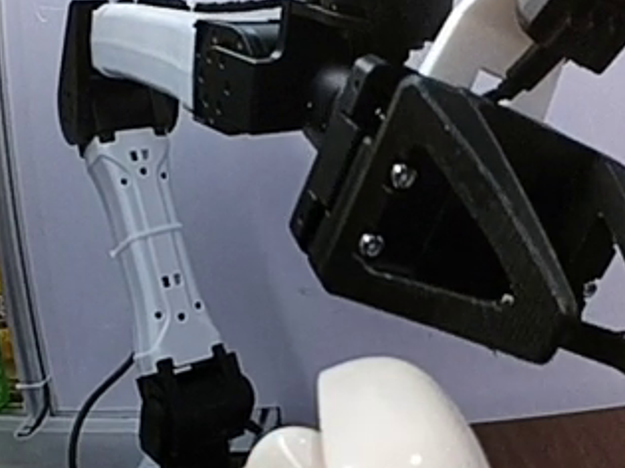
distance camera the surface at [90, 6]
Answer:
The surface at [90, 6] sits about 472 millimeters away.
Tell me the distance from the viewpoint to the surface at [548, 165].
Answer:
I'd say 207 millimeters.
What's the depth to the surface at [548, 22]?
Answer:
Depth: 181 millimeters.
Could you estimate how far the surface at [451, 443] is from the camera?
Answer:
About 73 millimeters from the camera.
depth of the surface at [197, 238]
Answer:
Close to 732 millimeters.
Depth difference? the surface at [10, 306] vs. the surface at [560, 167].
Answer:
It's 525 millimeters farther away.
